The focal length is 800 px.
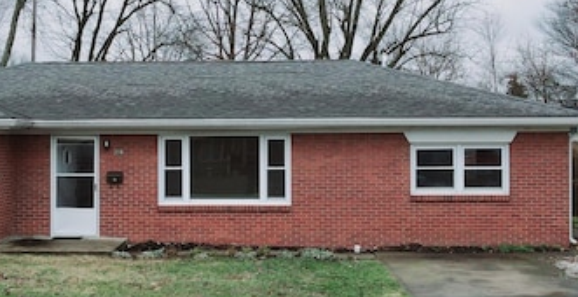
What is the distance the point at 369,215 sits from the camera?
50.6 feet

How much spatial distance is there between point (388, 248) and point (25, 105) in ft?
25.4

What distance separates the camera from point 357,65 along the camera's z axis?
19.6m

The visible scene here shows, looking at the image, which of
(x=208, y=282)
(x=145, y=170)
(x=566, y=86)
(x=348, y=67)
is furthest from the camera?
(x=566, y=86)

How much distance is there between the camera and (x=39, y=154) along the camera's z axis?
50.8 feet

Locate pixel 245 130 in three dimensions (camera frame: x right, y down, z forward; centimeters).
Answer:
(-84, -35, 1533)

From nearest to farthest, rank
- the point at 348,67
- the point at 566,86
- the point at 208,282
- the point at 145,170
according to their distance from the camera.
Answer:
the point at 208,282, the point at 145,170, the point at 348,67, the point at 566,86

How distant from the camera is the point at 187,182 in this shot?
1547 centimetres

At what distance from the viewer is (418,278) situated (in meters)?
11.9

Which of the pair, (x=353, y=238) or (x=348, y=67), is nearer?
(x=353, y=238)

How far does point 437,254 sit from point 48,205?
753 centimetres

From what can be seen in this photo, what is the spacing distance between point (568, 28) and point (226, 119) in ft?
153

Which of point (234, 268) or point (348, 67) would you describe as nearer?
point (234, 268)

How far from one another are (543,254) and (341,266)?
13.9 feet

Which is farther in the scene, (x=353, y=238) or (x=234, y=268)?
(x=353, y=238)

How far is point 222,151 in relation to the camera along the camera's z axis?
15.5 metres

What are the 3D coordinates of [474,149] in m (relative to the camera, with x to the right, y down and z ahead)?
(3.47, 0.03, 15.60)

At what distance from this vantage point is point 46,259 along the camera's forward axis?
13280 mm

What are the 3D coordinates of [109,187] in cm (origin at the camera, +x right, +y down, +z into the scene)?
(-352, 76, 1540)

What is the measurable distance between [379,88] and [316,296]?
7900 millimetres

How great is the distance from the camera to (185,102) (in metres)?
16.1

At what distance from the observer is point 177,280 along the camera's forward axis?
11259 millimetres

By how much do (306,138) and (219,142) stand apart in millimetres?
1683
